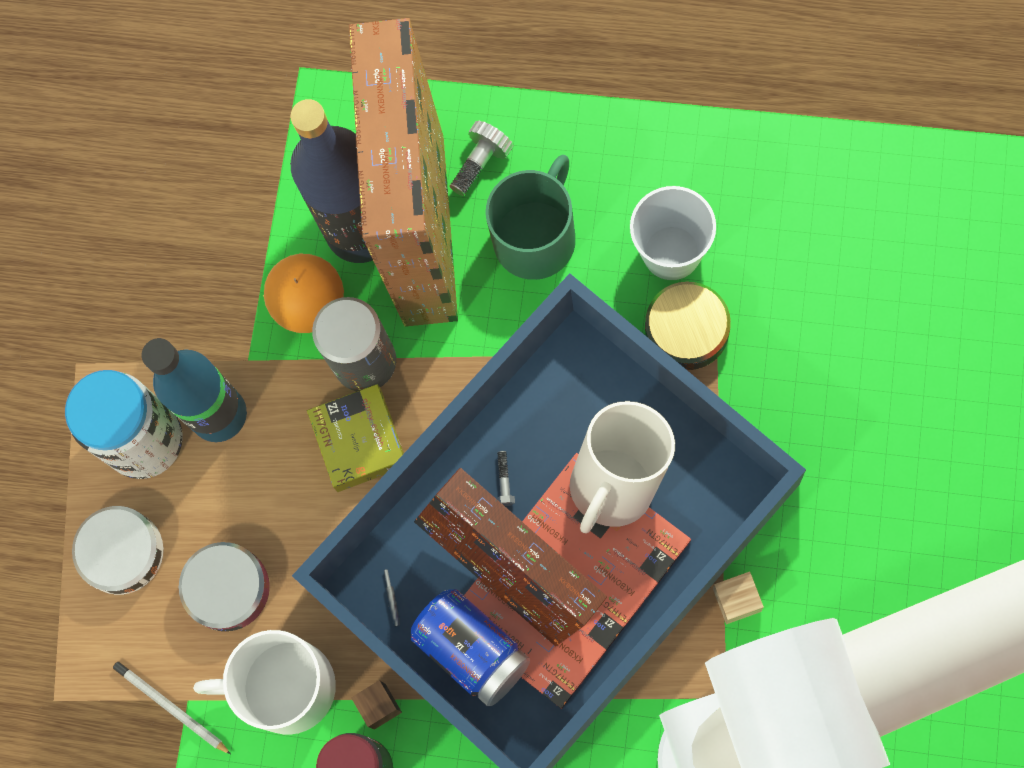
1. dist the mug at column 276, row 683 to pixel column 822, row 206?
[A] 0.18 m
[B] 0.09 m
[C] 0.73 m
[D] 0.36 m
[C]
2. Can you estimate how far the cup at column 672, row 231 is from the box at column 356, row 437?
[A] 0.19 m
[B] 0.39 m
[B]
3. the depth at the box at column 356, row 437?
[A] 1.26 m
[B] 1.77 m
[C] 0.90 m
[B]
4. Camera-to-pixel column 517, row 619 range?
[A] 1.73 m
[B] 1.18 m
[C] 0.56 m
[D] 0.81 m
[A]
5. hey which is further back, the mug at column 276, row 683 or pixel column 775, row 58
[A] pixel column 775, row 58
[B] the mug at column 276, row 683
[A]
6. Looking at this photo, what's the depth of the cup at column 672, row 231?
[A] 1.83 m
[B] 3.98 m
[C] 0.84 m
[A]
7. Distance of pixel column 570, row 119 from the lens?
[A] 1.27 m
[B] 2.76 m
[C] 1.87 m
[D] 4.06 m
[C]
8. What's the distance from my viewpoint to pixel column 978, row 293?
[A] 1.79 m
[B] 2.82 m
[A]
